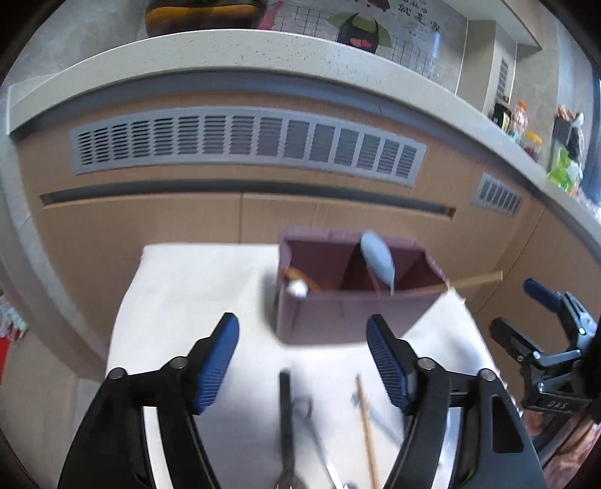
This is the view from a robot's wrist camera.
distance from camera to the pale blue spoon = 24 cm.
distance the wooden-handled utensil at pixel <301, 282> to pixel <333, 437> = 16 cm.
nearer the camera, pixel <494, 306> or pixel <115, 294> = Pixel <115, 294>.
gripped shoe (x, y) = Not found.
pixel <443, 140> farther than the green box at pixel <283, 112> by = Green box not found.
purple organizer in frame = 1.
